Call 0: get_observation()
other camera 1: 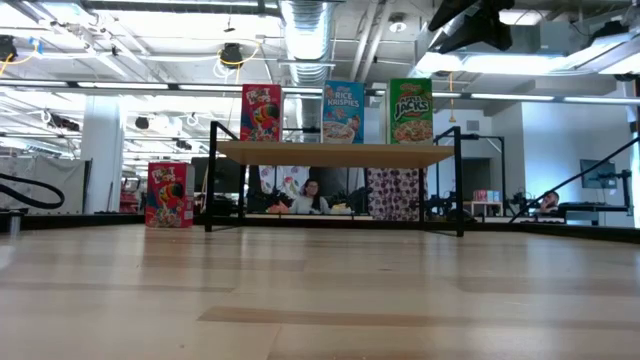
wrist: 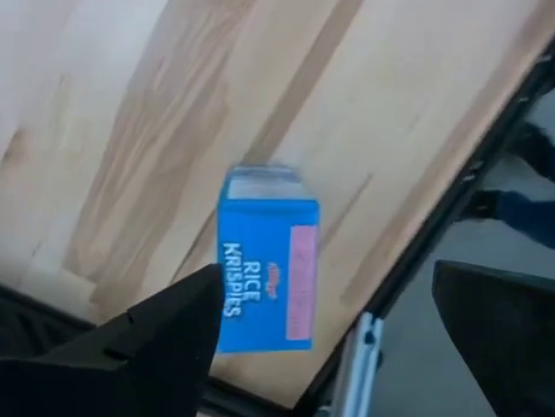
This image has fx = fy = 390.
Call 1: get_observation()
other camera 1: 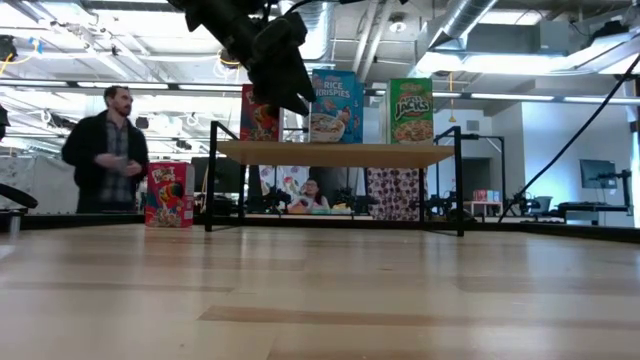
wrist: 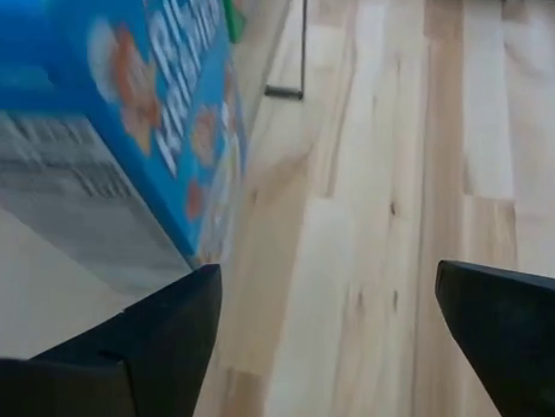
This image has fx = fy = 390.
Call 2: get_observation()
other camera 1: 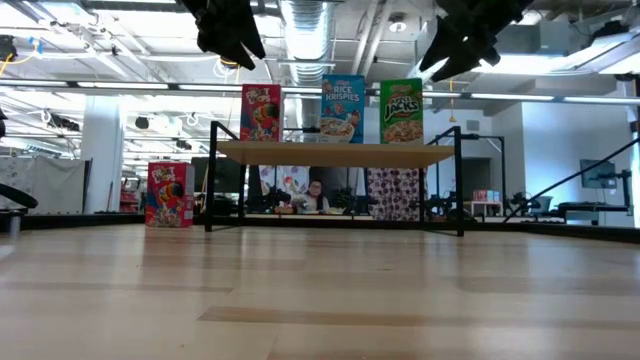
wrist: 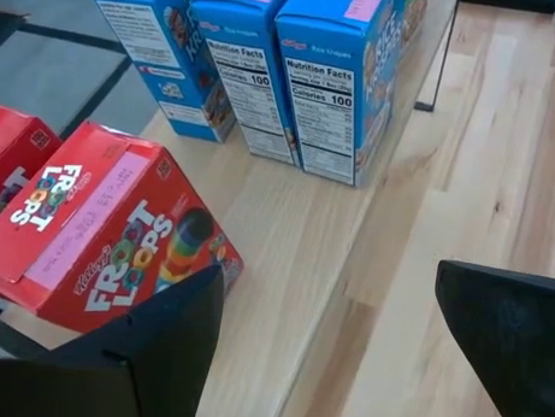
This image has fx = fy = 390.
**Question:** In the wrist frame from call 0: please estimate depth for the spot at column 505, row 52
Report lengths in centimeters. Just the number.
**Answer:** 27.0

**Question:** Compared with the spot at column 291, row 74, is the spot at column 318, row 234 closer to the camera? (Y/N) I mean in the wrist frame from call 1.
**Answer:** Y

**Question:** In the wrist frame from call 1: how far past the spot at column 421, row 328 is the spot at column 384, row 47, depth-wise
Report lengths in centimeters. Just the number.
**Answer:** 13.8

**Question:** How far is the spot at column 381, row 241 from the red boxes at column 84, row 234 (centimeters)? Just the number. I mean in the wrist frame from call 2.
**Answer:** 32.1

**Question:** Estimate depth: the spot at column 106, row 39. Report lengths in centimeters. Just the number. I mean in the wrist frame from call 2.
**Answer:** 214.4

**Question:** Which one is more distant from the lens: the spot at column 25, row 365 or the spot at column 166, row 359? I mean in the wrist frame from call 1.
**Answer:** spot at column 166, row 359

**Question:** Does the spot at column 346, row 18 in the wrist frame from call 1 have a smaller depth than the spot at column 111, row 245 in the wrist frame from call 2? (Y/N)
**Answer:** N

